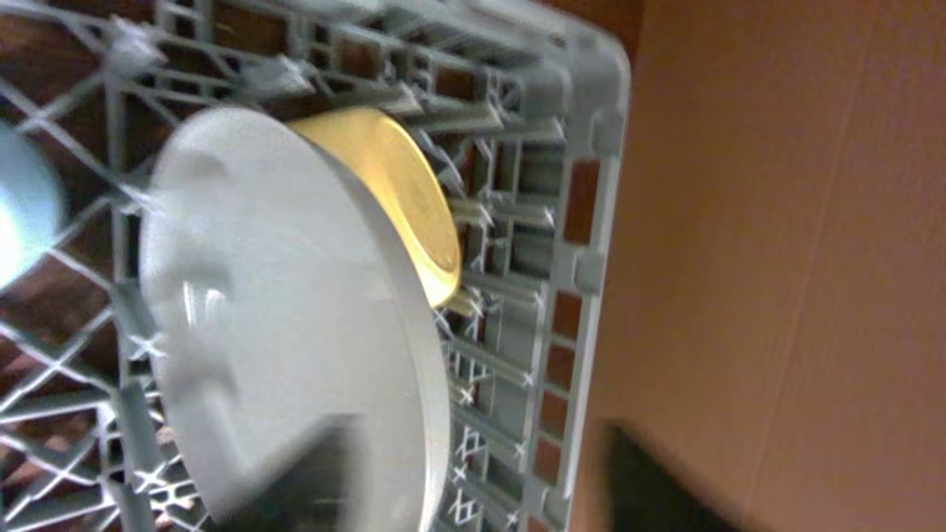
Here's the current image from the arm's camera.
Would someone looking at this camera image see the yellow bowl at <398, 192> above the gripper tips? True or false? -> true
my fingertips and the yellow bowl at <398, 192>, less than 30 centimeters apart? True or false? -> true
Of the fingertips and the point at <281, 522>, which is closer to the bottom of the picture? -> the point at <281, 522>
